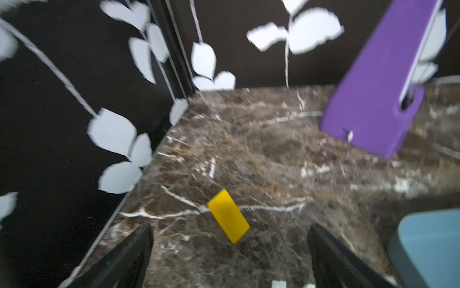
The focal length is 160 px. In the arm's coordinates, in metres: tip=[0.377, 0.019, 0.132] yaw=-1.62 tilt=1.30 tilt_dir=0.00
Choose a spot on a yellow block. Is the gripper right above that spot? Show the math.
Yellow block: at (230, 219)
Where the gripper would land: (245, 275)
Gap right in the picture ≈ -0.012 m
Gap up in the picture ≈ 0.050 m
Picture right, in the arm's axes = (cos(yaw), sin(yaw)) = (cos(-1.62), sin(-1.62)) = (-0.049, -0.999)
Picture up, in the arm's axes = (-sin(yaw), cos(yaw)) = (0.999, -0.049)
Move = gap right × picture right + gap up × picture up = -0.012 × (-0.049, -0.999) + 0.050 × (0.999, -0.049) = (0.051, 0.010) m
Target = tip + move = (0.377, 0.019) + (0.051, 0.010) = (0.428, 0.029) m
Length of the move = √(0.051² + 0.010²) = 0.052 m
Lined up (within 0.02 m)? 0.052 ≥ 0.02, so no
